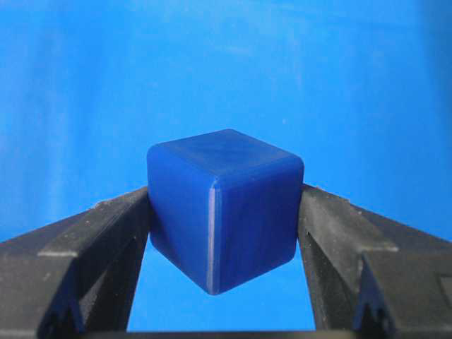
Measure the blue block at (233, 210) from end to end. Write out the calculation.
True size ≈ 4.6 cm
Opposite edges: (155, 214), (298, 208)
Size in pixels = √((298 - 155)² + (214 - 208)²) = 143 px
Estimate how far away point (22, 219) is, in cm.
38.7
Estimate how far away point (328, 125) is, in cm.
45.7
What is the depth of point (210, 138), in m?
0.155
